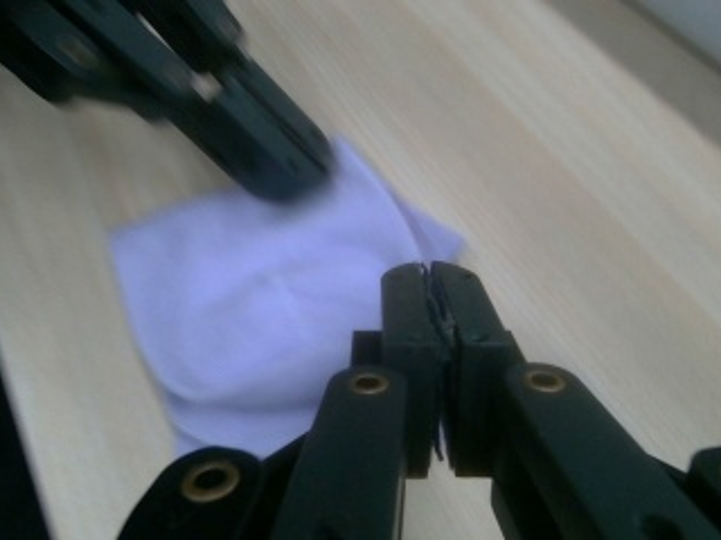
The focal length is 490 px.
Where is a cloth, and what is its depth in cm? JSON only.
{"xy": [242, 304], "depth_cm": 13.5}
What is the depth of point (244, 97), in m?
0.129
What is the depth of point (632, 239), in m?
0.161
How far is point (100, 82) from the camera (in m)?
0.113
